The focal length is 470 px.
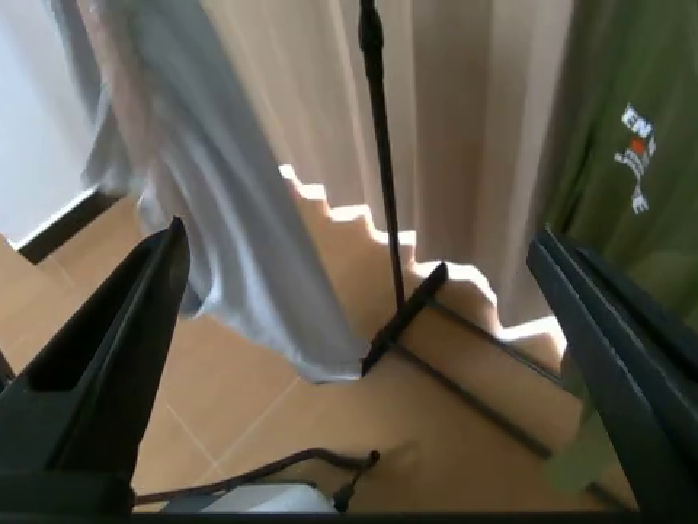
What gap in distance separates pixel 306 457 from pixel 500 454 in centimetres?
43.6

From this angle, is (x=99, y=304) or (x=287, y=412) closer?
(x=99, y=304)

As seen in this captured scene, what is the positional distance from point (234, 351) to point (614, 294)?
1.252 meters

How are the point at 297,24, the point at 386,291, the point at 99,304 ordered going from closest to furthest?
the point at 99,304
the point at 297,24
the point at 386,291

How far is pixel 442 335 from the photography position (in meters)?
1.202

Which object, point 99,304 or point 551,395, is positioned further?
point 551,395

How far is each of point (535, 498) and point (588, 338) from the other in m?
1.026

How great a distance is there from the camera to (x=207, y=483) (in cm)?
110.3

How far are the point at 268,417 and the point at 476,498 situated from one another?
0.512 meters

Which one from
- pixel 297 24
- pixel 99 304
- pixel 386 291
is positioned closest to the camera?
pixel 99 304

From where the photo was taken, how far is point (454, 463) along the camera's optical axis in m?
1.035

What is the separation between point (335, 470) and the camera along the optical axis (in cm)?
106.5

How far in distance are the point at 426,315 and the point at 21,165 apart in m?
1.346

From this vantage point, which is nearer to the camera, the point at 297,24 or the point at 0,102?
the point at 297,24

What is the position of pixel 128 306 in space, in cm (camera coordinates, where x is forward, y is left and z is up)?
(10.4, 5.0, -1.0)

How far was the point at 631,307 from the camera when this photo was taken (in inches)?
4.41

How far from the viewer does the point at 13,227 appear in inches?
59.94

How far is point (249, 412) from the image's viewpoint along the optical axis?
1.182m

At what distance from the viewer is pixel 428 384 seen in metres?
1.137

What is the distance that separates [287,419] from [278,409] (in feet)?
0.118

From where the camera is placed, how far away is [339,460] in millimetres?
1072

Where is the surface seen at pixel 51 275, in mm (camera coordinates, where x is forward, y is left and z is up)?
(1572, 1029, -48)

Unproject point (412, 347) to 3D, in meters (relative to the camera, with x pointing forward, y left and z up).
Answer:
(1.202, -0.161, -0.216)
